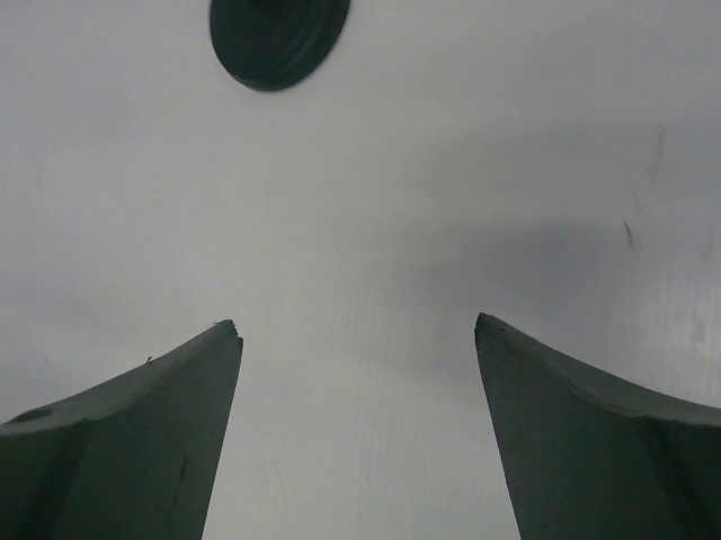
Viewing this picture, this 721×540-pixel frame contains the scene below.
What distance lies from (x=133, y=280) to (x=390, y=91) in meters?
0.269

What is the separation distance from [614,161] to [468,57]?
0.093 metres

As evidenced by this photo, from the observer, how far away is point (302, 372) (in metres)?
0.290

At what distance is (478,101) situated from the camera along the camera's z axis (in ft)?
0.760

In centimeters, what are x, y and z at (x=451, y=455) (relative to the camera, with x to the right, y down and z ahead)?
(4.9, 9.9, 24.2)

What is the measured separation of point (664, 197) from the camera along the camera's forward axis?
0.192 m

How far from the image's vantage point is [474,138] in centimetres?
23.3

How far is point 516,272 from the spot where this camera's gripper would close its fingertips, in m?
0.111

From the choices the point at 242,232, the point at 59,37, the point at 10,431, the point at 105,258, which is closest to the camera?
the point at 10,431

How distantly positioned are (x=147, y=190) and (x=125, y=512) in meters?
0.339

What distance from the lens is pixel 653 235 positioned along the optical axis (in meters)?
0.194

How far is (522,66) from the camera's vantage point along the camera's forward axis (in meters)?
0.221

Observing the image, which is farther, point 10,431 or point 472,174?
point 472,174

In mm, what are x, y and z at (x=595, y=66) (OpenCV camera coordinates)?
(110, -99, 205)

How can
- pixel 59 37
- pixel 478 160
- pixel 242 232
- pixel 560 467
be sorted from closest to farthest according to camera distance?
pixel 560 467
pixel 478 160
pixel 242 232
pixel 59 37

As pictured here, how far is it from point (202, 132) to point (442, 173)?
19.6 centimetres

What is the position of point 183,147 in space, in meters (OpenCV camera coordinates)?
(-0.140, -0.101, 0.343)

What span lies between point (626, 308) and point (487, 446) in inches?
3.88

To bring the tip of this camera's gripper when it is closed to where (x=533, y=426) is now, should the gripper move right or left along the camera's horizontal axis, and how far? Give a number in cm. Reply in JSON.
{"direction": "right", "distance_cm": 4.1}

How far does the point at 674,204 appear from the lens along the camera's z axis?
7.50 inches

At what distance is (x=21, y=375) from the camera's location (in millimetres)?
473

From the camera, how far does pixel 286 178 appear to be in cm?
29.4

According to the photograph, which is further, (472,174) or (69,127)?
(69,127)

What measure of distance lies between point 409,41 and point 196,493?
24.6 centimetres

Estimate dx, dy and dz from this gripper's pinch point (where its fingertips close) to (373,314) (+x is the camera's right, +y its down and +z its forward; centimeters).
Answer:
(0.8, 0.5, 11.5)

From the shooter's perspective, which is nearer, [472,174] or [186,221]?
[472,174]

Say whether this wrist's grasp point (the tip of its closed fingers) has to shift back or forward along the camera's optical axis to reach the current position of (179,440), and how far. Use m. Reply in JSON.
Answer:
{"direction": "back", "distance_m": 0.049}
